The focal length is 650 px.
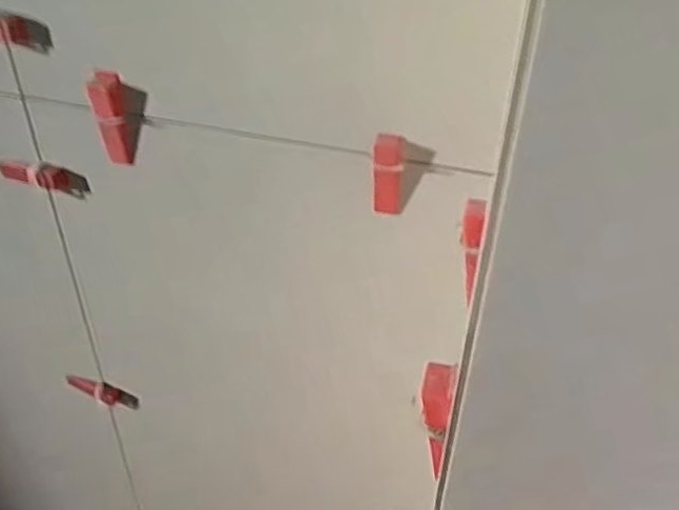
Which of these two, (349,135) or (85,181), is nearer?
(349,135)

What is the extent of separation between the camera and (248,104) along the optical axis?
54.8 cm

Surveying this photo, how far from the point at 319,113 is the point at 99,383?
19.31 inches

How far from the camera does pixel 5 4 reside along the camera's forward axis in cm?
52.4

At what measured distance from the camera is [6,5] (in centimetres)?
52.5

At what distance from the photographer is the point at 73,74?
56.1 centimetres

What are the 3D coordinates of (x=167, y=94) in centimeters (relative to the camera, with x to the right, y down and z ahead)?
(-14.5, -13.7, 55.1)

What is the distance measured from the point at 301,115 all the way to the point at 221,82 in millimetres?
72

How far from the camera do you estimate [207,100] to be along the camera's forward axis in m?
0.557

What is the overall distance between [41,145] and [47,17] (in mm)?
129

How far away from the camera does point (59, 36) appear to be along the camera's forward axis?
546 millimetres

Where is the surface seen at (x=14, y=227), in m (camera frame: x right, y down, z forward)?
(-0.348, -0.031, 0.715)

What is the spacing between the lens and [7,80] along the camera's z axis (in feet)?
1.949

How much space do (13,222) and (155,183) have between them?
6.35 inches

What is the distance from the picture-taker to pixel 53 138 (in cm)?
61.7

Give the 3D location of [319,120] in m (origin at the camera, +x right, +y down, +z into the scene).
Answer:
(-0.017, -0.113, 0.537)

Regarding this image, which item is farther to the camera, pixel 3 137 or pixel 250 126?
pixel 3 137

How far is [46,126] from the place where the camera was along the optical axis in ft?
2.001

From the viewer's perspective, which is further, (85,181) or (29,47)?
(85,181)

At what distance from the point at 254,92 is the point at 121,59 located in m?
0.111

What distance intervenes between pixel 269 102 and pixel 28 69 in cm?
21.7
